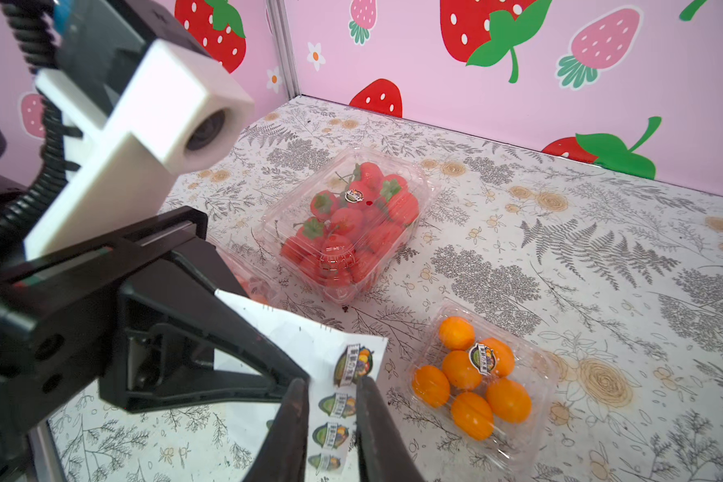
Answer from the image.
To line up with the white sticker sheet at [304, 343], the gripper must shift left.
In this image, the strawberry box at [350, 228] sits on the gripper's right.
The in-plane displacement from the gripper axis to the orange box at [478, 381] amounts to 12.8 cm right and 12.2 cm down.
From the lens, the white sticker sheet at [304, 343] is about 11.0 cm away.
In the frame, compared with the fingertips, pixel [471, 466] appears lower.
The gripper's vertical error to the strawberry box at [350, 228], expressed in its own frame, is 4.8 cm down.
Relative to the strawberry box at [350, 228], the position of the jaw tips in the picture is lower.
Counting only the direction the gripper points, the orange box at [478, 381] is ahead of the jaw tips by 10.1 cm.
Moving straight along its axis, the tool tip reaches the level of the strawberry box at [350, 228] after 23.9 cm.
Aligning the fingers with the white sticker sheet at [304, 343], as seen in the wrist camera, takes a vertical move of 0.4 cm up.
